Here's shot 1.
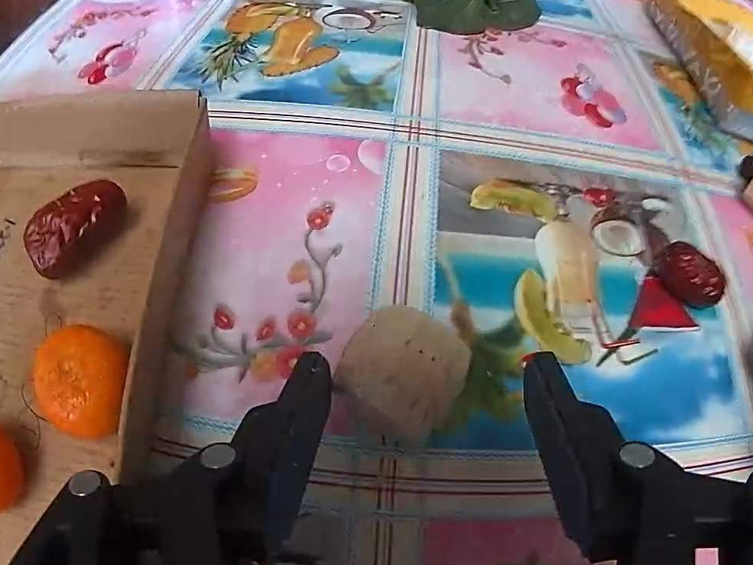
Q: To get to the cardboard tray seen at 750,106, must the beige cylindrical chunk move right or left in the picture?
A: right
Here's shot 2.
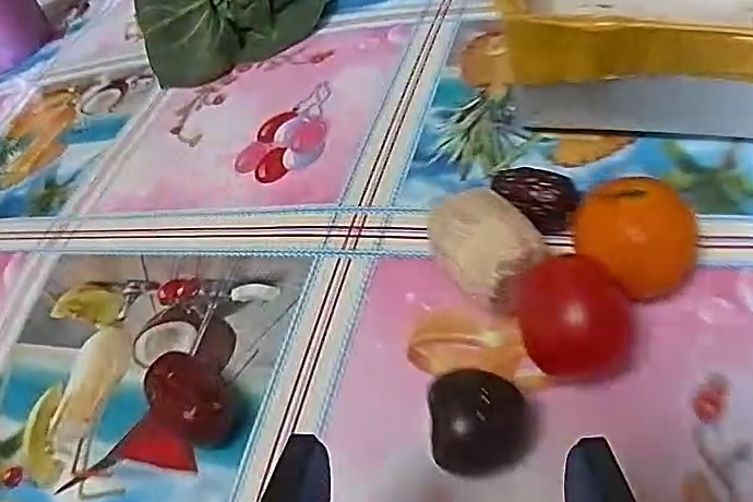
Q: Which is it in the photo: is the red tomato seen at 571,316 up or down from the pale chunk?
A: down
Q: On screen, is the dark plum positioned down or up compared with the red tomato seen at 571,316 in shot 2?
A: down
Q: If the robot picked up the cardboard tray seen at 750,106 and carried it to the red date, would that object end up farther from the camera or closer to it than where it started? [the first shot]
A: closer
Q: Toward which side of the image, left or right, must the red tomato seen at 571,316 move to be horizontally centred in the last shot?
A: left
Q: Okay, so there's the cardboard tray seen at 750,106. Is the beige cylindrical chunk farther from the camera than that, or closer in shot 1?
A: closer
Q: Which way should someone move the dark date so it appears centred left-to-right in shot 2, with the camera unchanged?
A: left
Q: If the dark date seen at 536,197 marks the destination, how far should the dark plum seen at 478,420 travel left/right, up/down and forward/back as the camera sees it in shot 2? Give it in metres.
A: right: 0.019, up: 0.056, forward: 0.045
